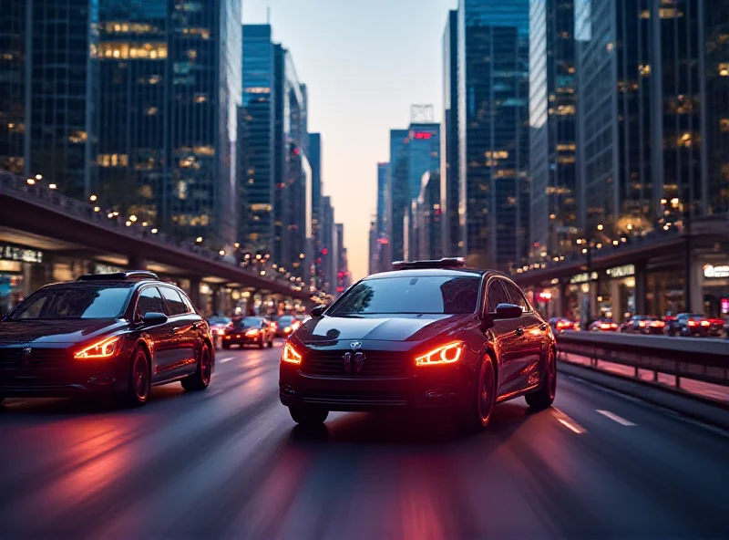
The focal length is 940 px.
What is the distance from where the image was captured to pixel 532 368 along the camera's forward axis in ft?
39.6

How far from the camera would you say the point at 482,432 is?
987cm

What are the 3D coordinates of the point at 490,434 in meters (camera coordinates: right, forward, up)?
(1.32, 9.84, -1.72)

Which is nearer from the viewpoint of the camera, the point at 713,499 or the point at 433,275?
the point at 713,499

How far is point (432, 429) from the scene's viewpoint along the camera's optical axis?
1028cm

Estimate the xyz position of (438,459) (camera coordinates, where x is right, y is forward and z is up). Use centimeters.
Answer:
(65, 820, -165)

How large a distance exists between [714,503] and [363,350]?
143 inches

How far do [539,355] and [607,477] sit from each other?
489 cm

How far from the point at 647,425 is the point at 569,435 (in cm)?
175

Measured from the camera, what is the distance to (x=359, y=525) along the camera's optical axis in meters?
5.65

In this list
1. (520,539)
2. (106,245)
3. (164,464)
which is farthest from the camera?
(106,245)

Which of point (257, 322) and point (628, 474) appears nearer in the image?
point (628, 474)

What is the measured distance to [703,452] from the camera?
9.02 metres

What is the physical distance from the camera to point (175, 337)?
14.3m

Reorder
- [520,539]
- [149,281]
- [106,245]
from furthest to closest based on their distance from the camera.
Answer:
[106,245], [149,281], [520,539]

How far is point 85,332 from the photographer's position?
1200cm

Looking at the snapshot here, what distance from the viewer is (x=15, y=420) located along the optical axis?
11.2m

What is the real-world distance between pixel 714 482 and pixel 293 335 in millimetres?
4368

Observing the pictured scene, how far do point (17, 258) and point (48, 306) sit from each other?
6647 centimetres

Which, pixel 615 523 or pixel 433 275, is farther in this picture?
pixel 433 275

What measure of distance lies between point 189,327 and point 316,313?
4.88m

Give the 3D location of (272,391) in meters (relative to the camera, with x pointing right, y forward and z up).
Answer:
(-1.52, 15.62, -2.03)

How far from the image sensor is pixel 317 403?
9.29 meters
